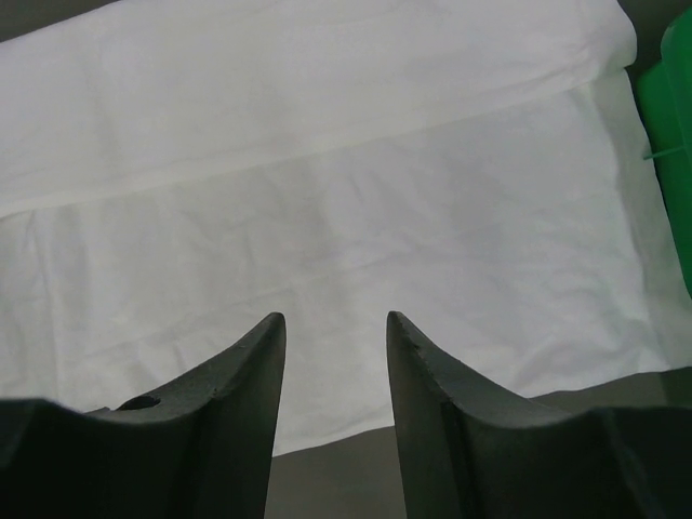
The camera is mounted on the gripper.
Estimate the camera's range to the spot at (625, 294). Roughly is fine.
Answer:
approx. 26 cm
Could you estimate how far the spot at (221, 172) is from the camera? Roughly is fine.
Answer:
approx. 28 cm
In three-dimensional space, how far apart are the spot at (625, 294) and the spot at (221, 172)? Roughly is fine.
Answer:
approx. 27 cm
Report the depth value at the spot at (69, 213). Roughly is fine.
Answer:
approx. 29 cm
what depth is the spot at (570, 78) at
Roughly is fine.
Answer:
approx. 26 cm
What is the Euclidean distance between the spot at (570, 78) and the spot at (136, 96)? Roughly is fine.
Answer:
approx. 28 cm
